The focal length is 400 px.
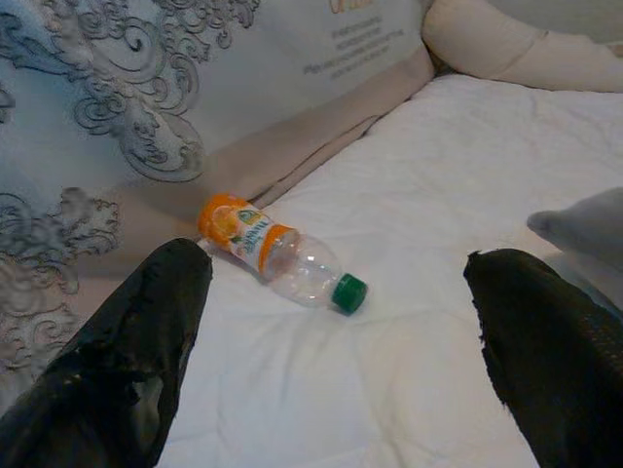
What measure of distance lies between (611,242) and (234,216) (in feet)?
1.033

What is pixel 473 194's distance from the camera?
20.46 inches

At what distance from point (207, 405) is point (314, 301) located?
0.405ft

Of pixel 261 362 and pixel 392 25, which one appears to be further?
pixel 392 25

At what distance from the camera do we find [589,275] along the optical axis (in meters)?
0.327

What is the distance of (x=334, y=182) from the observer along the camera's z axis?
54.6cm

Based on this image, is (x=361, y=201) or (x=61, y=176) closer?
(x=61, y=176)

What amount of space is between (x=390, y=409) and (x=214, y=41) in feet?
1.298

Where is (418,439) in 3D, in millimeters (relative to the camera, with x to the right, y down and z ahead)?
(71, 135, 257)

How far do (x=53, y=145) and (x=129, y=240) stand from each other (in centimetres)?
10.7

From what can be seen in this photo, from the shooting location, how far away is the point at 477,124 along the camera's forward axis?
73.4cm

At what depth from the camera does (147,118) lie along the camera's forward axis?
354 millimetres

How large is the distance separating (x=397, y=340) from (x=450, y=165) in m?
0.358

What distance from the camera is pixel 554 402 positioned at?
68mm

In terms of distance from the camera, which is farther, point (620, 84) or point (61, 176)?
point (620, 84)

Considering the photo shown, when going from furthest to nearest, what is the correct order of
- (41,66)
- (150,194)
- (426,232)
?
(426,232)
(150,194)
(41,66)

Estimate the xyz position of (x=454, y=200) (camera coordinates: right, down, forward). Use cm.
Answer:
(18.5, -4.0, 50.5)

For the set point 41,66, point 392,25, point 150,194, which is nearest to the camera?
point 41,66

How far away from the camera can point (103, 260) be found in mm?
358

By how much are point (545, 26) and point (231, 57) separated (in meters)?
0.931

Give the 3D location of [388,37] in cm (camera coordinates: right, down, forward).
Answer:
(16.0, -39.3, 79.8)

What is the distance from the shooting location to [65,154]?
12.28 inches

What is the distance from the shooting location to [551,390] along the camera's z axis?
0.226 ft
